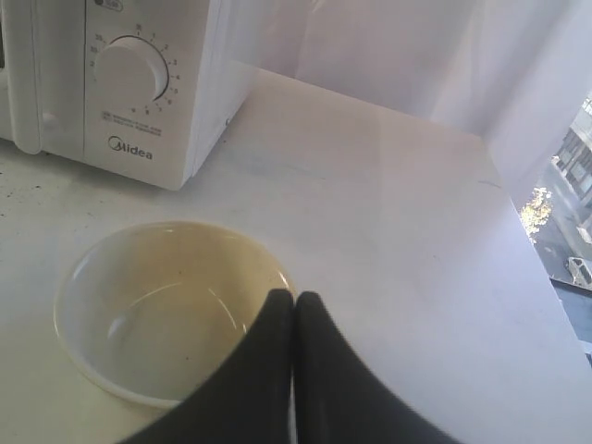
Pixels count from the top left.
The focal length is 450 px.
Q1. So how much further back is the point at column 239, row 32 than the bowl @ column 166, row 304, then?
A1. 4.4 inches

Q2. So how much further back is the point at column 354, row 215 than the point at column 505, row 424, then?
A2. 6.0 inches

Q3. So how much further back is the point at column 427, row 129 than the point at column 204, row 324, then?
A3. 15.4 inches

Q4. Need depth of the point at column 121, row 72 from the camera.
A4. 12.2 inches

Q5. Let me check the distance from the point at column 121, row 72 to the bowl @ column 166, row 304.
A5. 6.2 inches

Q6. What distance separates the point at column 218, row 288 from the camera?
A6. 12.0 inches

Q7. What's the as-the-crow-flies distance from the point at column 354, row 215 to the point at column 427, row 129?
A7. 11.9 inches

